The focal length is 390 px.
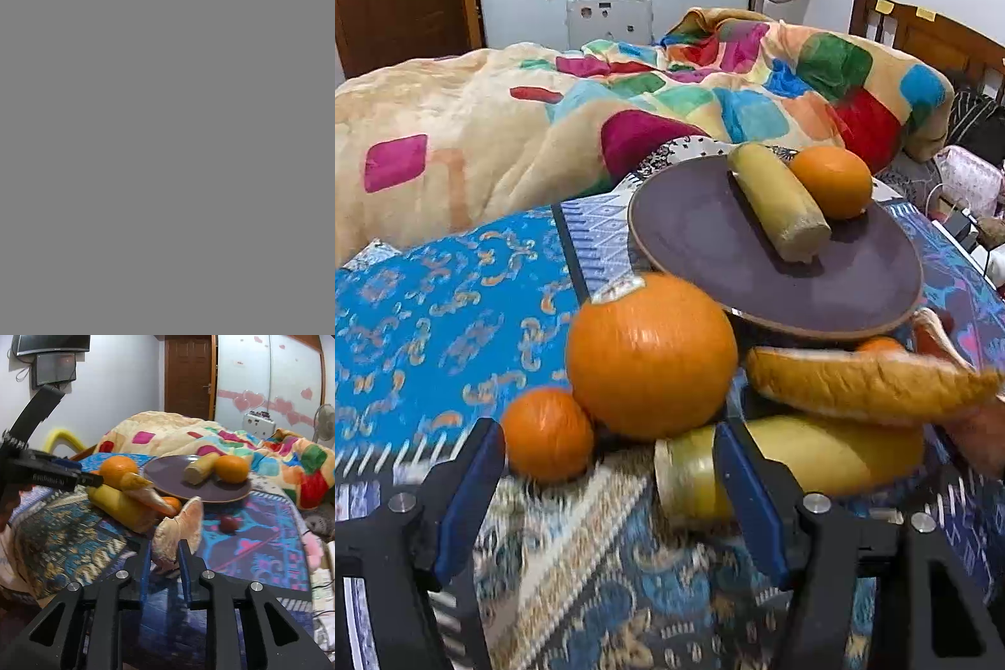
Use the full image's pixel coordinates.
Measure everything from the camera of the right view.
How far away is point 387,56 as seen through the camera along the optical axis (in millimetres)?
1437

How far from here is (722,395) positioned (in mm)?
145

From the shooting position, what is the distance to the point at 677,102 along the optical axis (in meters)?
0.50

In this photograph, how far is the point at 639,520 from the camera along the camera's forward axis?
138 millimetres

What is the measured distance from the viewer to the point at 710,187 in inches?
10.82

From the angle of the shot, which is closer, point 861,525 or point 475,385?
point 861,525

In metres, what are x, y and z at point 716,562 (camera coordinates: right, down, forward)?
(0.020, 0.085, 0.129)

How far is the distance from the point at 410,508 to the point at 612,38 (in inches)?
69.89

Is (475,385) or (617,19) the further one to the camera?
(617,19)

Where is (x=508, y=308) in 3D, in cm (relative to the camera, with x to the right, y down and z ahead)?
(-8.8, -1.4, 20.2)

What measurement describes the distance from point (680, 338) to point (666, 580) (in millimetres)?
89

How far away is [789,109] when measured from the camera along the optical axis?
53.5 cm

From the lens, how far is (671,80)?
0.56 meters

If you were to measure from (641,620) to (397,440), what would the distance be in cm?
13.3

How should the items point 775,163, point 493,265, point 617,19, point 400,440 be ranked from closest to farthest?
1. point 400,440
2. point 493,265
3. point 775,163
4. point 617,19

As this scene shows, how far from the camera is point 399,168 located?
1.187ft

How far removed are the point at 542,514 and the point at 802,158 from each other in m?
0.27
